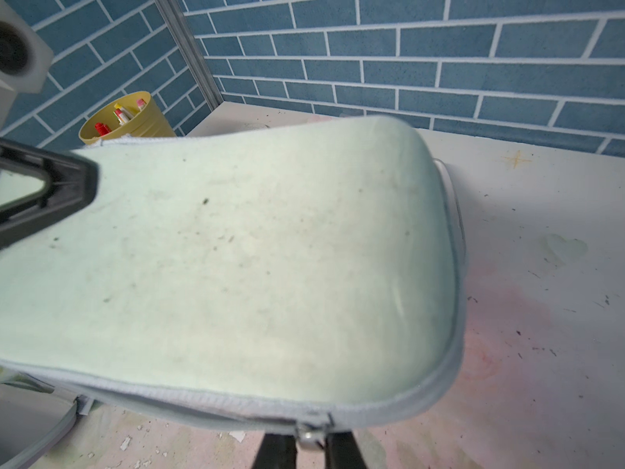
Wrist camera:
Input: How far is point <10, 350> from where the picture was taken (mm)? Answer in JSON.
Output: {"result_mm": 86}
Input: Determine whether point <487, 410> is located at a distance greater than 100mm from the camera. Answer in JSON.
Output: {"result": true}
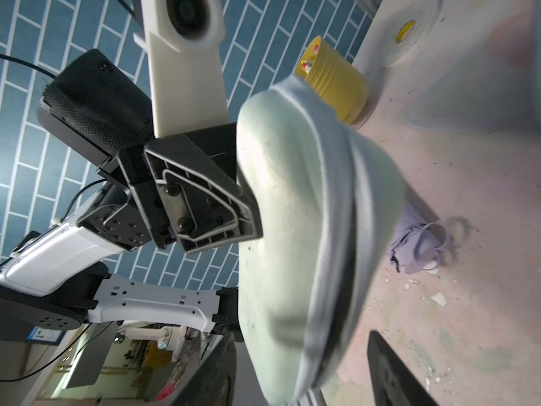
Input: How far is point <515, 382> from where the picture was taken (mm)? Answer in JSON.
Output: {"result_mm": 162}
Input: Determine whether point <492, 35> is located at a distance greater than 200mm from the camera. Answer in JSON.
Output: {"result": true}
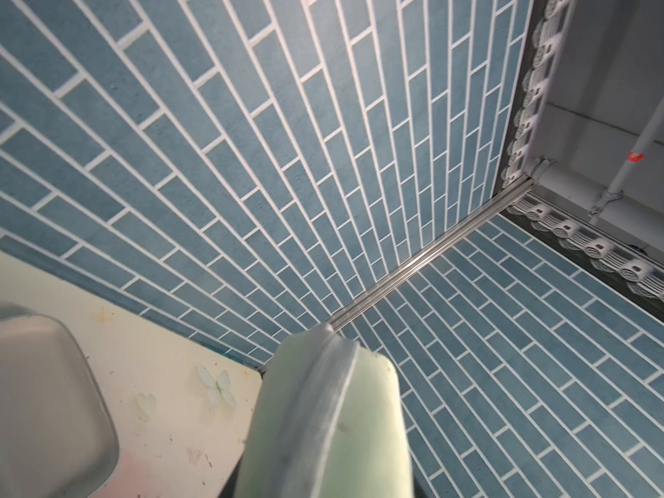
Input: How far is point <225, 418> from where the picture was taken (mm)? Answer in JSON.
Output: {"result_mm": 504}
Input: Determine whether point <93, 38> is located at a distance greater than 640mm from the camera. Answer in JSON.
Output: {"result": false}
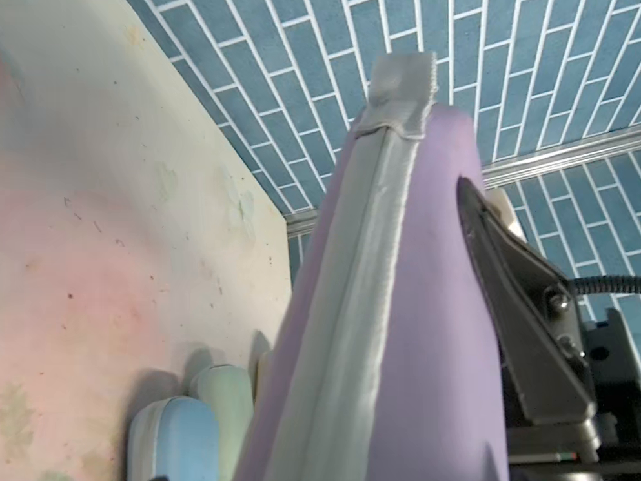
Input: How far is point <31, 406> from where the picture was taken (mm)? Answer in JSON.
Output: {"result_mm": 255}
Input: Determine whether point <33, 109> is located at a distance greater than 500mm from the camera. Answer in JSON.
Output: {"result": false}
